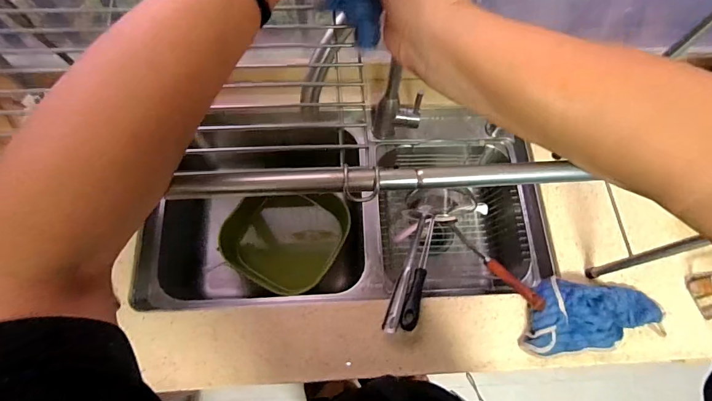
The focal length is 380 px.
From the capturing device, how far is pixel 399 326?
639mm

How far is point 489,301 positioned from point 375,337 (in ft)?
0.710

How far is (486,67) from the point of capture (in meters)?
0.218

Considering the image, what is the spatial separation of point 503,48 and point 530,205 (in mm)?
655

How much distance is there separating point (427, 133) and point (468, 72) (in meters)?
0.643

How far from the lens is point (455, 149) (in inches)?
34.29

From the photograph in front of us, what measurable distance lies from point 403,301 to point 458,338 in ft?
0.374

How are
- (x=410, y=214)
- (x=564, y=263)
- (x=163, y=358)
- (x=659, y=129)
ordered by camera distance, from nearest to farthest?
1. (x=659, y=129)
2. (x=163, y=358)
3. (x=564, y=263)
4. (x=410, y=214)

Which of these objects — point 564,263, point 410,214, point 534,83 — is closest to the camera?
point 534,83

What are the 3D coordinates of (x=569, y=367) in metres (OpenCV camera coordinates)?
(0.356, 0.278, 0.635)

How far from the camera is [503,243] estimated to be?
84.6 centimetres

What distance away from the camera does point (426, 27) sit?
23.2 cm

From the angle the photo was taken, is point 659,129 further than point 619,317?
No

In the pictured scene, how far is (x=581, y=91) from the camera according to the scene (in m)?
0.197

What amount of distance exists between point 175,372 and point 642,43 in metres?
1.280

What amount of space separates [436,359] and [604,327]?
29.2cm

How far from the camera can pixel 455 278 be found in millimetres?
928

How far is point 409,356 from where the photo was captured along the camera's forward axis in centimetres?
63.9

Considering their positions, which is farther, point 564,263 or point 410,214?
point 410,214

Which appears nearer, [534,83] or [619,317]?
[534,83]

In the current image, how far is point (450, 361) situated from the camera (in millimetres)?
640

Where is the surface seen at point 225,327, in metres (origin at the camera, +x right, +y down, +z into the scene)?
(-0.219, 0.213, 0.639)

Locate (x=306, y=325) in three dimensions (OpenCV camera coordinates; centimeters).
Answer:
(-8.4, 21.1, 64.3)
